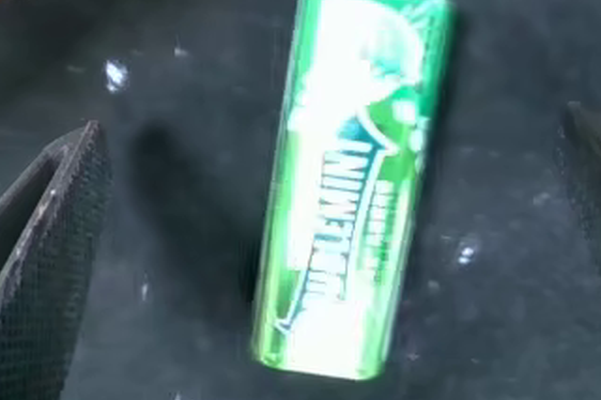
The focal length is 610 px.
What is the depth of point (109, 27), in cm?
13.4
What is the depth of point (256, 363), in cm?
14.5
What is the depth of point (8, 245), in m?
0.093
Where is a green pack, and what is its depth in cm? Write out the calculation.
Position in the image: (357, 177)
Endpoints: (273, 166), (420, 189)
Apparent span = sqrt((420 - 273)^2 + (189 - 166)^2) = 149 px
Actual span ≈ 3.0 cm
Distance from the camera = focal length * actual span / apparent span = 610 * 3.0 / 149 = 12.3 cm
